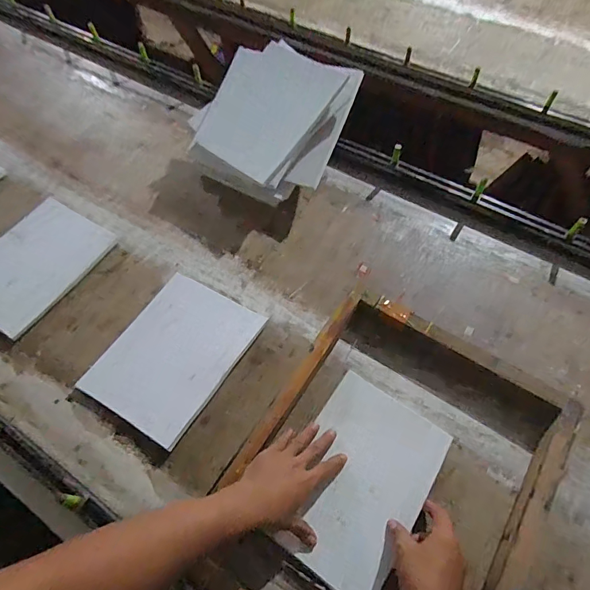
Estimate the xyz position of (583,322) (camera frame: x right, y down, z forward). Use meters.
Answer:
(0.514, 0.050, 0.728)

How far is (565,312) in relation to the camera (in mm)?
741

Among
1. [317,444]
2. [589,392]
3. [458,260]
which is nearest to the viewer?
[317,444]

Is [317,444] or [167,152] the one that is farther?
[167,152]

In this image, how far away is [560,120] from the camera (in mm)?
981

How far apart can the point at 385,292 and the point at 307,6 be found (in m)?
0.989

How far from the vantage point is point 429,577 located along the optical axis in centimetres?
47.0

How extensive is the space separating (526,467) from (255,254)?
1.915 feet

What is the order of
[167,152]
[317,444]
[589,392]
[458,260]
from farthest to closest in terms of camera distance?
[167,152], [458,260], [589,392], [317,444]

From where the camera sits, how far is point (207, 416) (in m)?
0.673

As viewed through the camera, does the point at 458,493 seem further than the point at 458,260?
No

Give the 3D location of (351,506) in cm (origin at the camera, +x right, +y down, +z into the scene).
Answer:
(8.1, 30.5, 59.0)

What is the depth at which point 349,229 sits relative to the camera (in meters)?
0.848

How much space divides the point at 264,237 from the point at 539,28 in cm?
104.3

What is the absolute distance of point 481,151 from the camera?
2016 millimetres

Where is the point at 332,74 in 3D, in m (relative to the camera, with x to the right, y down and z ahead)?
(0.070, -0.416, 0.772)

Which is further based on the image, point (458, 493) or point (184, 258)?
point (184, 258)

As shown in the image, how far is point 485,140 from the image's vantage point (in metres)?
2.015

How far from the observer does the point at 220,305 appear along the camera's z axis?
2.507ft

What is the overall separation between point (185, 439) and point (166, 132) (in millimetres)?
702

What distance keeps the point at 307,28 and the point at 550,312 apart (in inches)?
38.64

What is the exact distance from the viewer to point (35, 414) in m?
0.665

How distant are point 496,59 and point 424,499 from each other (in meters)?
1.104
